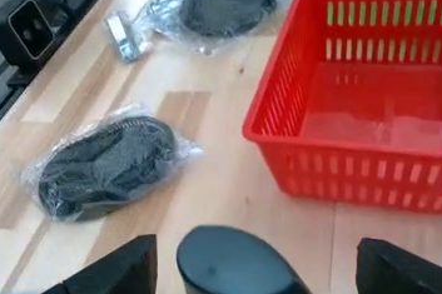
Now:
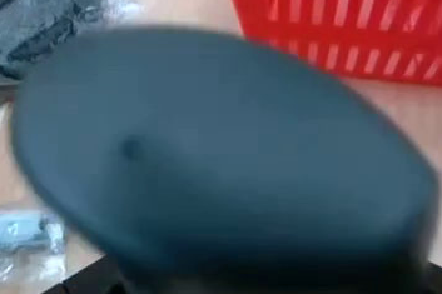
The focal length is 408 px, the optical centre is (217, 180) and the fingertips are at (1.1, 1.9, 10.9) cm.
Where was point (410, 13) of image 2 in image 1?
[377, 168]
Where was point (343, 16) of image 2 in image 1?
[336, 169]
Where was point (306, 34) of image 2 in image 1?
[314, 177]
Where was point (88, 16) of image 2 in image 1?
[165, 156]
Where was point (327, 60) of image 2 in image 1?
[331, 192]
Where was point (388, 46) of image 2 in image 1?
[371, 186]
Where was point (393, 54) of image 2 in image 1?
[376, 190]
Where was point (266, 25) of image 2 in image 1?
[286, 172]
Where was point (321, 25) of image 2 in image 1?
[322, 172]
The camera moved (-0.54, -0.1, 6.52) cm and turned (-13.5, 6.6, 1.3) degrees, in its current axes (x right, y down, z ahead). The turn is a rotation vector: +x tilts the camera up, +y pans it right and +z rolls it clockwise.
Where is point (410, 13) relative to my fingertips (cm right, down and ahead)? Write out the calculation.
Same point in image 1: (377, 168)
Lens distortion: small
Without the rotation = (377, 168) rotated by (13.5, -6.6, -1.3) degrees = (328, 68)
Disparity in x = 328 - 410 = -82 px
Pixels from centre = 328 - 217 = 111 px
Depth = (focal length * move right - pixels from centre * move ahead) / disparity = (408 * (-0.54) - 111 * 6.52) / (-82) = (-220.32 - 723.72) / (-82) = -944.04 / (-82) = 11.5 cm
Right of the camera = (x - centre x) * depth / focal length = (410 - 217) * 11.5 / 408 = 5.4 cm
Down from the camera = (y - centre y) * depth / focal length = (13 - 180) * 11.5 / 408 = -4.7 cm
From the fingertips = (right, down, depth) - fingertips = (5.4, -4.7, 11.5) - (1.1, 1.9, 10.9) = (4.3, -6.6, 0.6) cm
Would the fingertips close on that exact spot? no
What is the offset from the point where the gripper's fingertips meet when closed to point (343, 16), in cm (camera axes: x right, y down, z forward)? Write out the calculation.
Same point in image 1: (336, 169)
Lens distortion: small
Without the rotation = (336, 169) rotated by (13.5, -6.6, -1.3) degrees = (288, 70)
Disparity in x = 288 - 343 = -55 px
Pixels from centre = 288 - 217 = 71 px
Depth = (focal length * move right - pixels from centre * move ahead) / disparity = (408 * (-0.54) - 71 * 6.52) / (-55) = (-220.32 - 462.92) / (-55) = -683.24 / (-55) = 12.4 cm
Right of the camera = (x - centre x) * depth / focal length = (343 - 217) * 12.4 / 408 = 3.8 cm
Down from the camera = (y - centre y) * depth / focal length = (16 - 180) * 12.4 / 408 = -5.0 cm
From the fingertips = (right, down, depth) - fingertips = (3.8, -5.0, 12.4) - (1.1, 1.9, 10.9) = (2.7, -6.9, 1.5) cm
Would the fingertips close on that exact spot? no
